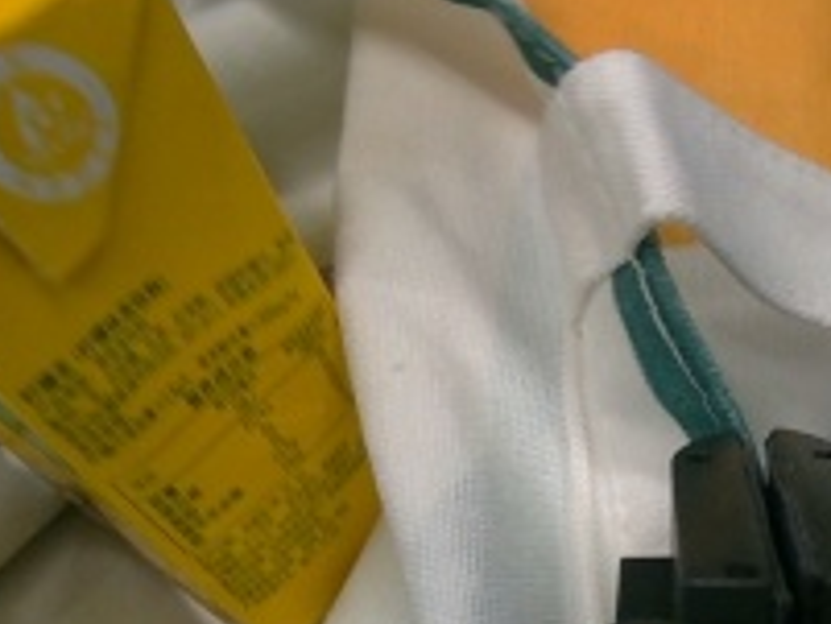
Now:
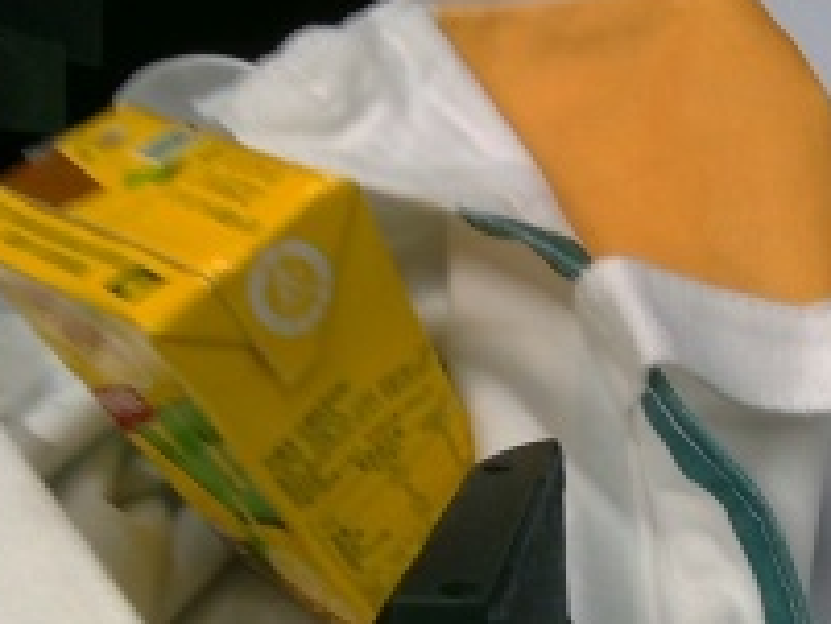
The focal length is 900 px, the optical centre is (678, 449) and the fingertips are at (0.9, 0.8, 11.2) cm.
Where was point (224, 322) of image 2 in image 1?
out of view
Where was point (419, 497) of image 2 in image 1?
[286, 444]
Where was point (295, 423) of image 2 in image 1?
[75, 337]
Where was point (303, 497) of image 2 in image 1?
[96, 445]
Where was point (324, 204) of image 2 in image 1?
out of view
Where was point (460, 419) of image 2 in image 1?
[337, 333]
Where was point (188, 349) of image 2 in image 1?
out of view
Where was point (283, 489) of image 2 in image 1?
[60, 434]
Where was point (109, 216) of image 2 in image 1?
out of view
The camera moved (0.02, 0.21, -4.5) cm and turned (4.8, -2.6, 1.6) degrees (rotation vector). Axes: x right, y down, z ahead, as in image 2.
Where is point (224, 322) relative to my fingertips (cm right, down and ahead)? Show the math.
In image 1: out of view, so can't triangulate
Depth ≈ 13.2 cm
Right of the camera = (x − centre x) × depth ÷ focal length = (224 − 678) × 13.2 ÷ 900 = -6.7 cm
Down from the camera = (y − centre y) × depth ÷ focal length = (322 − 449) × 13.2 ÷ 900 = -1.9 cm
Offset = (right, down, depth) − fingertips = (-6.7, -1.9, 13.2) − (0.9, 0.8, 11.2) = (-7.6, -2.7, 2.0) cm
Between the fingers? no
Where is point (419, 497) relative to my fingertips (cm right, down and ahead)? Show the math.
In image 1: (286, 444)
Lens distortion: small
Without the rotation = (286, 444) rotated by (-4.8, 2.6, -1.6) degrees = (333, 529)
Disparity in x = 333 − 419 = -86 px
Pixels from centre = 333 − 678 = -345 px
Depth = (focal length × move right − pixels from centre × move ahead) ÷ disparity = (900 × 0.02 − (-345) × (-4.5)) ÷ (-86) = (18 − 1552.5) ÷ (-86) = -1534.5 ÷ (-86) = 17.8 cm
Right of the camera = (x − centre x) × depth ÷ focal length = (419 − 678) × 17.8 ÷ 900 = -5.1 cm
Down from the camera = (y − centre y) × depth ÷ focal length = (497 − 449) × 17.8 ÷ 900 = 0.9 cm
Offset = (right, down, depth) − fingertips = (-5.1, 0.9, 17.8) − (0.9, 0.8, 11.2) = (-6.0, 0.1, 6.6) cm
Between the fingers? no
